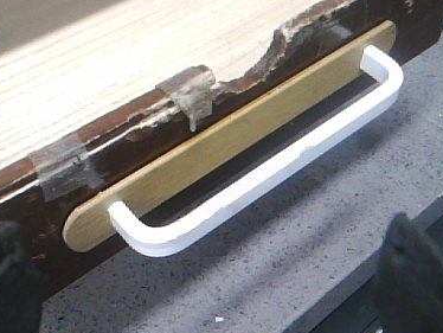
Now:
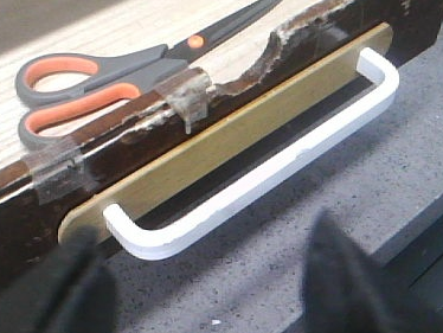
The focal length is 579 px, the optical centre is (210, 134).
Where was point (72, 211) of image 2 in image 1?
[77, 208]
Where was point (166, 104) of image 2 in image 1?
[171, 102]
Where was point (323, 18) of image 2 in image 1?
[328, 16]
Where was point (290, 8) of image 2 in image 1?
[294, 6]
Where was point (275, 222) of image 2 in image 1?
[278, 220]
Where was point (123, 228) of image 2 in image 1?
[128, 225]
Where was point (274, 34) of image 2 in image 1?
[278, 32]
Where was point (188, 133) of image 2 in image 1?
[193, 130]
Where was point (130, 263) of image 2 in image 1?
[134, 260]
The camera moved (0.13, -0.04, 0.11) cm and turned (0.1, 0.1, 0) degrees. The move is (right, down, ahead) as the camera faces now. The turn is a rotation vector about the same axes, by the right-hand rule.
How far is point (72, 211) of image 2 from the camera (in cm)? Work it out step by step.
Match in image 1: (77, 208)
Lens distortion: small
Without the rotation = (77, 208) rotated by (-0.1, -0.1, 0) degrees = (76, 209)
Disparity in x = 76 - 72 = 4 px, too small to triangulate
Estimated depth: about 23.1 cm
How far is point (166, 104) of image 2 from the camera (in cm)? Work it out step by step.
Match in image 1: (171, 102)
Lens distortion: small
Without the rotation = (171, 102) rotated by (-0.1, -0.1, 0) degrees = (170, 103)
Disparity in x = 170 - 166 = 4 px, too small to triangulate
Estimated depth: about 23.1 cm
